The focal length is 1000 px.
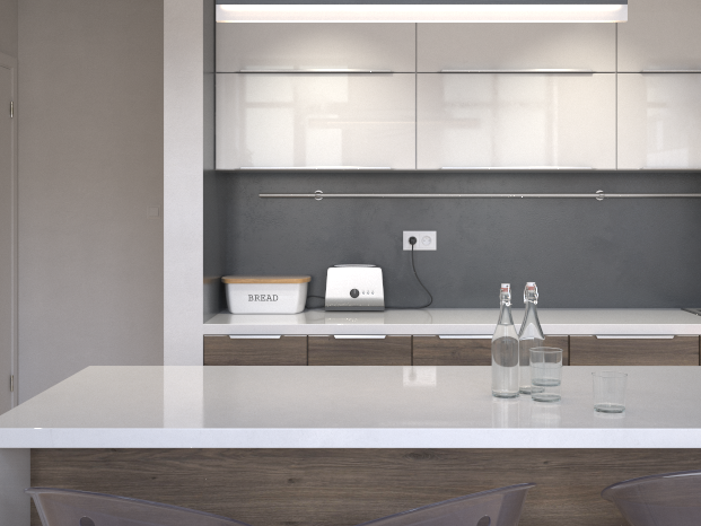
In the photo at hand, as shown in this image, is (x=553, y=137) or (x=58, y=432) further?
(x=553, y=137)

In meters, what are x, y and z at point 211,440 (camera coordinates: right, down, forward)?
(-0.28, 0.36, 2.06)

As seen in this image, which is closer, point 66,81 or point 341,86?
point 341,86

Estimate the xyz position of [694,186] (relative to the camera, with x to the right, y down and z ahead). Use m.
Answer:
(1.52, -0.34, 4.38)

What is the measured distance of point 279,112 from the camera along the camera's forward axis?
13.4 feet

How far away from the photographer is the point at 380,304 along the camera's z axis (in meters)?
4.27

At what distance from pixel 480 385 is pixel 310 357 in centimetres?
141

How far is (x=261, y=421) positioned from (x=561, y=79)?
2454 mm

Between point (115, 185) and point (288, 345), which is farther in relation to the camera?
point (115, 185)

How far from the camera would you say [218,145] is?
4104 millimetres

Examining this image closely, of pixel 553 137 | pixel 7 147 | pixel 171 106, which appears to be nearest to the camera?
pixel 171 106

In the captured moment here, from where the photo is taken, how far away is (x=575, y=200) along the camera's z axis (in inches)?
173

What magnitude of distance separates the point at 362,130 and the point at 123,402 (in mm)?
2034

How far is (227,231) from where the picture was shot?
4442 millimetres

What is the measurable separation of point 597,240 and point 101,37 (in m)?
3.01

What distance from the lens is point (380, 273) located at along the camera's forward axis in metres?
4.26

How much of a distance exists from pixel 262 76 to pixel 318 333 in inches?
42.9

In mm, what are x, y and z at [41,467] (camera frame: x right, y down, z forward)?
(-688, 455, 2275)

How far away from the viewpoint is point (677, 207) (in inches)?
173

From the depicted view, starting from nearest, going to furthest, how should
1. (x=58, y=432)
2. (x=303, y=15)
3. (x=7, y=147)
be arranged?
(x=58, y=432) < (x=303, y=15) < (x=7, y=147)

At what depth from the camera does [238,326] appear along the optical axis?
3.86m

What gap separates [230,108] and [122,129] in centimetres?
173

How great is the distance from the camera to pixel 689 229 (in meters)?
4.39
